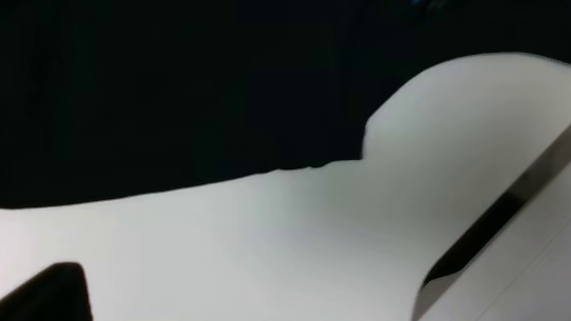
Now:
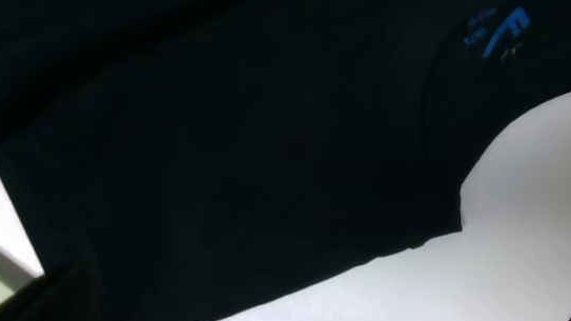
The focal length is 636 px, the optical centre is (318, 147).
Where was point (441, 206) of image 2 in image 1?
[346, 135]
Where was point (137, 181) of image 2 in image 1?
[53, 44]
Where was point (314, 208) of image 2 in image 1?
[228, 111]
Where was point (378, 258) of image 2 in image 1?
[278, 170]
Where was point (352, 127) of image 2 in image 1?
[279, 42]
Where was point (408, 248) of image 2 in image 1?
[308, 167]
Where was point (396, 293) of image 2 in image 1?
[289, 207]
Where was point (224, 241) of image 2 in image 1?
[132, 124]
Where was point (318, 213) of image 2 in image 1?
[230, 116]
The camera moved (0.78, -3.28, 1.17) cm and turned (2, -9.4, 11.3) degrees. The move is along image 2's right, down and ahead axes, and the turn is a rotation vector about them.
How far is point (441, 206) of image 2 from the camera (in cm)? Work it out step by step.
In image 1: (346, 135)
Lens distortion: small
Corrected for the turn = (346, 135) rotated by (-2, 9.4, -11.3) degrees = (451, 141)
Shift in y = 141 - 206 = -65 px
Pixels from centre = 141 - 147 = -6 px
Depth = (focal length · move down - pixels from centre · move ahead) / shift = (636 · (-3.28) - (-6) · 1.17) / (-65) = (-2086.08 - (-7.02)) / (-65) = -2079.06 / (-65) = 32.0 cm
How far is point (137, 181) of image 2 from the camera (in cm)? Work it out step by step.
In image 1: (53, 44)
Lens distortion: small
Corrected for the turn = (53, 44) rotated by (-2, 9.4, -11.3) degrees = (157, 112)
Shift in y = 112 - 181 = -69 px
Pixels from centre = 112 - 147 = -35 px
Depth = (focal length · move down - pixels from centre · move ahead) / shift = (636 · (-3.28) - (-35) · 1.17) / (-69) = (-2086.08 - (-40.95)) / (-69) = -2045.13 / (-69) = 29.6 cm
